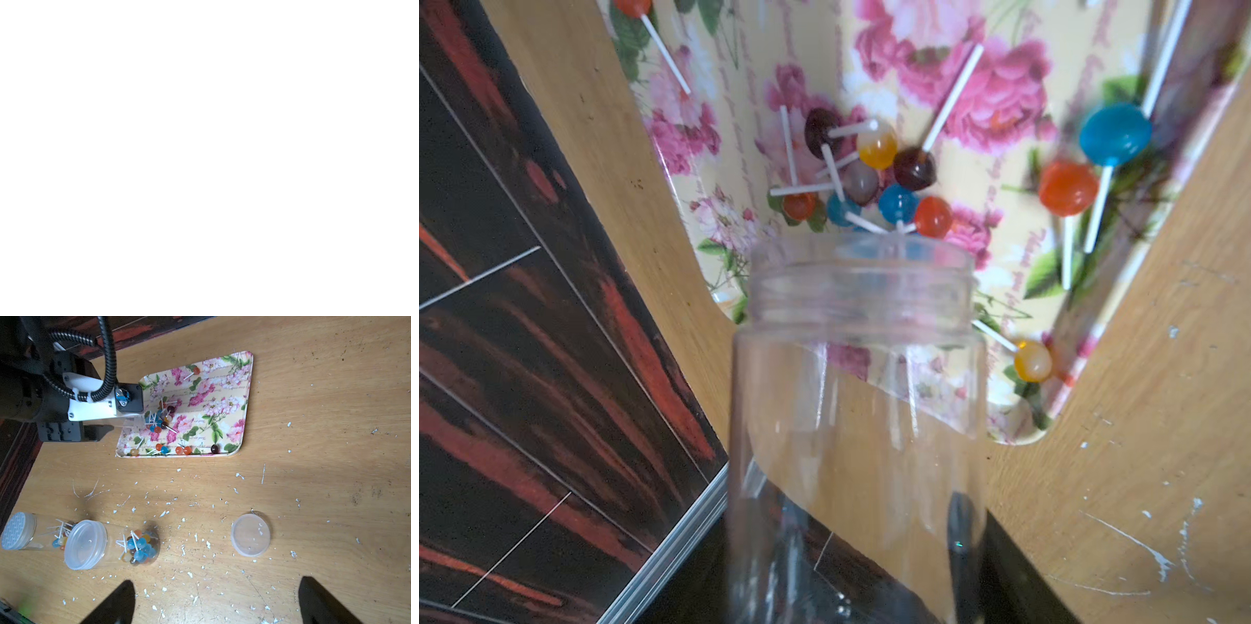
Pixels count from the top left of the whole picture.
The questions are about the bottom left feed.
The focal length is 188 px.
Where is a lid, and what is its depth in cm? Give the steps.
Position in the image: (250, 535)
Edge pixels: (235, 548), (266, 523)
Size in the image = sqrt((266 - 235)^2 + (548 - 523)^2) = 40 px
Real size ≈ 5.6 cm
Distance from the camera = focal length * real size / size in the image = 188 * 5.6 / 40 = 26.3 cm
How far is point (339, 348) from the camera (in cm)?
30.7
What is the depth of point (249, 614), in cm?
24.1
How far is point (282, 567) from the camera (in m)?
0.243
